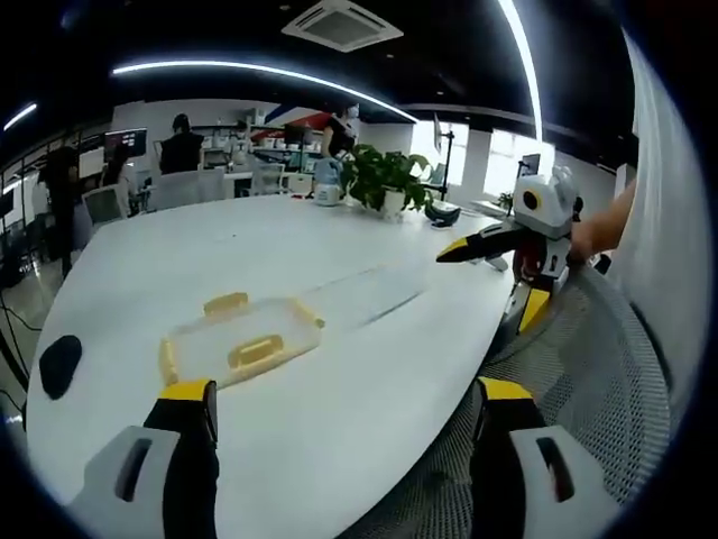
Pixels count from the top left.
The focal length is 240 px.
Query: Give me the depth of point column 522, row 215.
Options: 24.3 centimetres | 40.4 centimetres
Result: 24.3 centimetres
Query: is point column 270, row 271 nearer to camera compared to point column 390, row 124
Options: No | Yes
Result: Yes
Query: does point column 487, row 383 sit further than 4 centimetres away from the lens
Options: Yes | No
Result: Yes
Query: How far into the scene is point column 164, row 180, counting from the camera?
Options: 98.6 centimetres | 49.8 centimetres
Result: 98.6 centimetres
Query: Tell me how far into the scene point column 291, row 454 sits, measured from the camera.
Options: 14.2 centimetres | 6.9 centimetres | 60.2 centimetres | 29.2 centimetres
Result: 14.2 centimetres
